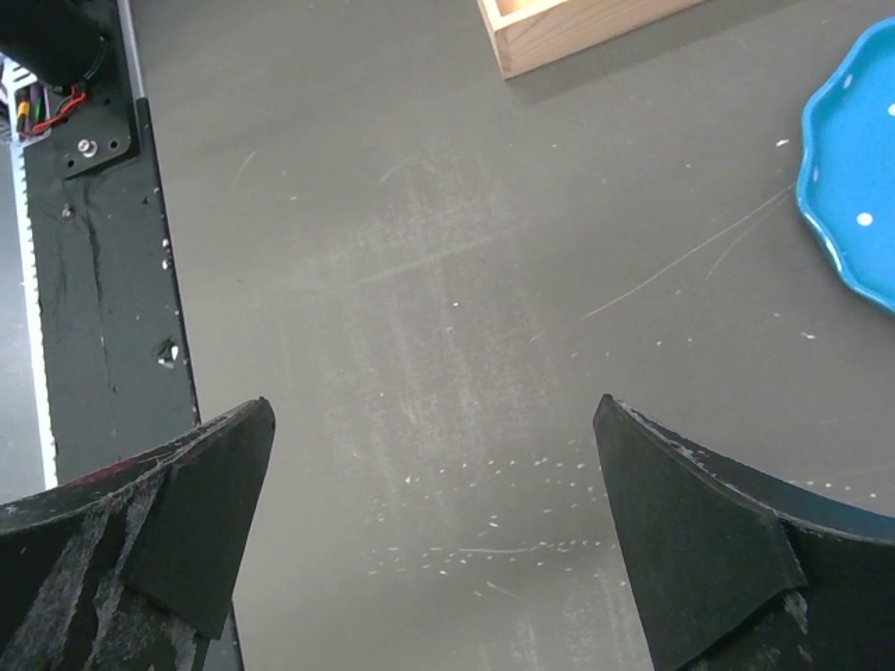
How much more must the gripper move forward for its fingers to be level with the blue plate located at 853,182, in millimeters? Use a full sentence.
The forward offset of the blue plate located at 853,182 from the gripper's fingertips along the gripper's axis is 172 millimeters.
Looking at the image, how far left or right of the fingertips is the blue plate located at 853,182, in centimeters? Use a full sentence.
The side offset from the fingertips to the blue plate located at 853,182 works out to 22.4 centimeters right.
